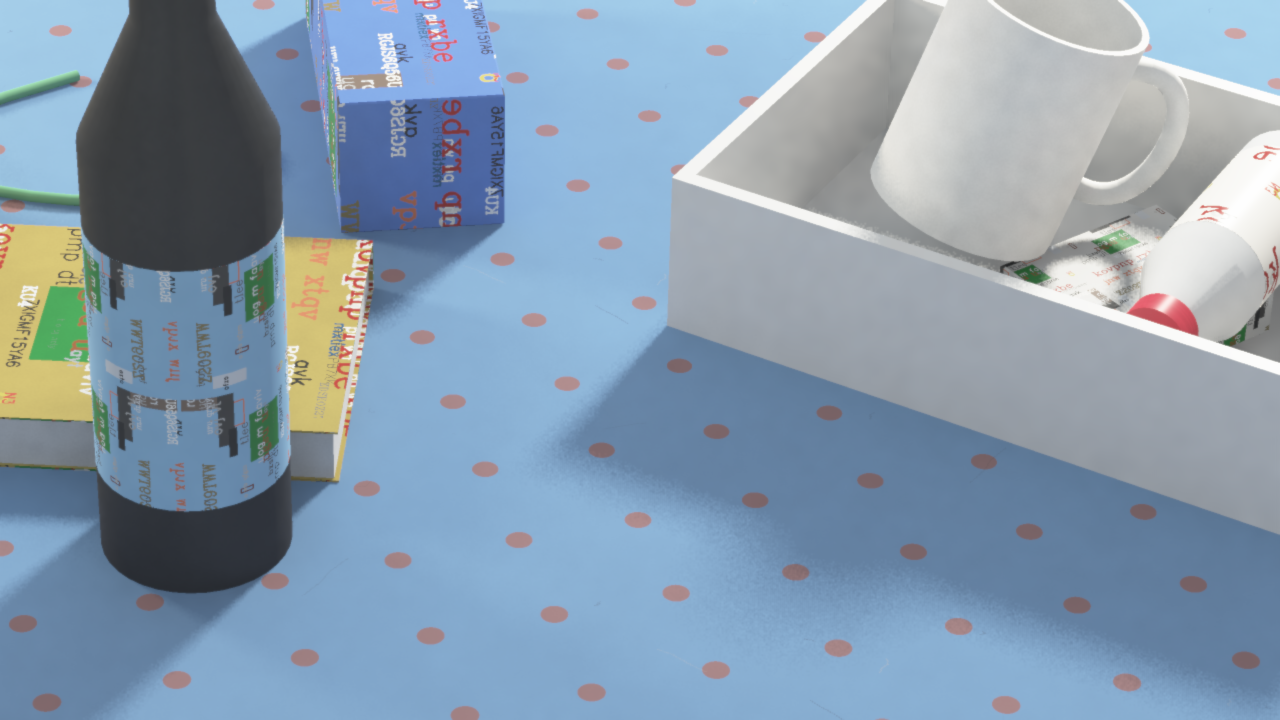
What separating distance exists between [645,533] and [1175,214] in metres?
0.338

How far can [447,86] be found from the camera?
1.766m

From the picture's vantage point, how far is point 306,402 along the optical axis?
5.375 feet

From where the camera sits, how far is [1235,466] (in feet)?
5.306

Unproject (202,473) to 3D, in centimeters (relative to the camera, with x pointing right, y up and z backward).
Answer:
(-16.7, -4.3, -154.1)

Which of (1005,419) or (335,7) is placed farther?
(335,7)

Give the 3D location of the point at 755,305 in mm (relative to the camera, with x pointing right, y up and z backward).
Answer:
(49, 23, -1705)

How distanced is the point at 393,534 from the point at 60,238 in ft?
0.760

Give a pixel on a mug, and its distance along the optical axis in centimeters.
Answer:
[1019, 121], 168.0 centimeters

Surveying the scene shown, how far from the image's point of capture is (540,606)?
157.2cm

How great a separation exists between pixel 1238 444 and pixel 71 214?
536 millimetres

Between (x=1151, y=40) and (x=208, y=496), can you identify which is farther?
(x=1151, y=40)

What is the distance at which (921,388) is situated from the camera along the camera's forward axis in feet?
5.514

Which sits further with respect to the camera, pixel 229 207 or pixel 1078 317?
pixel 1078 317

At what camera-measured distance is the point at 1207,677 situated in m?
1.546

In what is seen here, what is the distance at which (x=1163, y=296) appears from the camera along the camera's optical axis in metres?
1.641

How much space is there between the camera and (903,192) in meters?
1.714

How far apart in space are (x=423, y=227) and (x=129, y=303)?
310 mm
